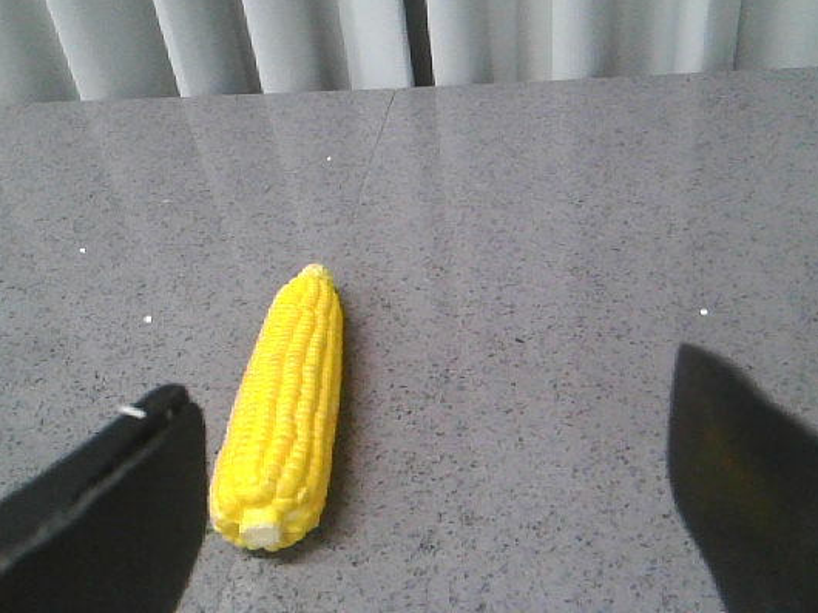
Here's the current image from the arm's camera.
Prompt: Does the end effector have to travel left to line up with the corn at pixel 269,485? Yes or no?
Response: yes

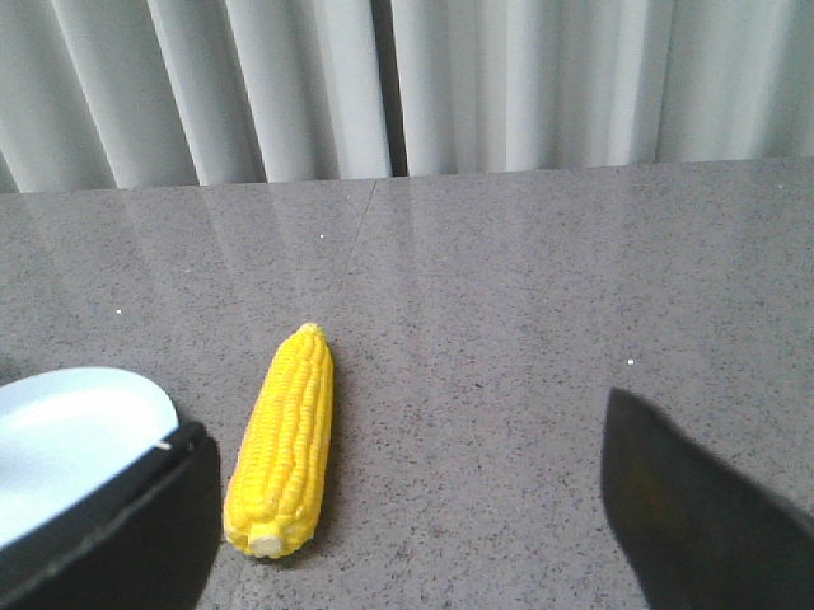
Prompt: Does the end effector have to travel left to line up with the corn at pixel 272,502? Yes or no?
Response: yes

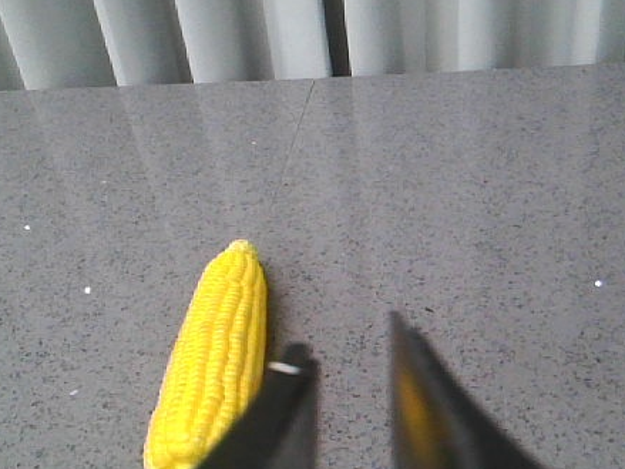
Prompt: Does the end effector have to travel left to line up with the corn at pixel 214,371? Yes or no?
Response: yes

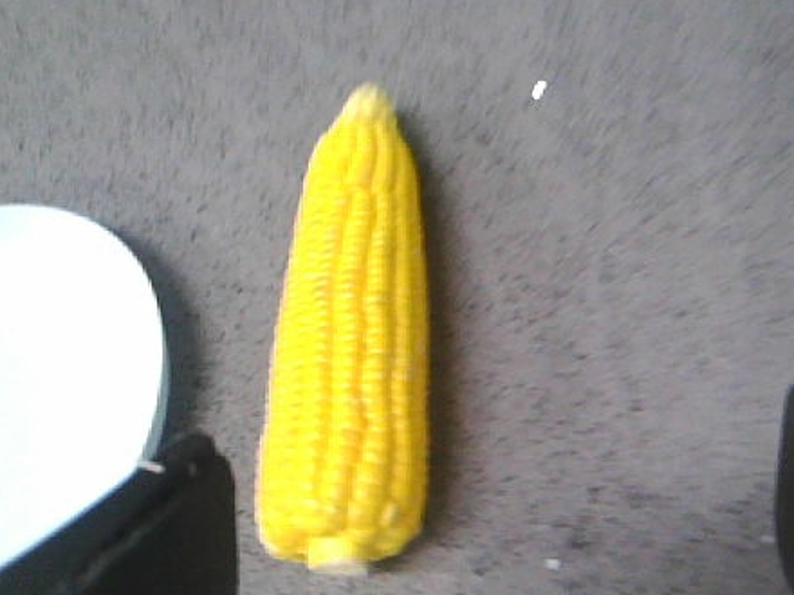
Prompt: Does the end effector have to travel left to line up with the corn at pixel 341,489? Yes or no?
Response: yes

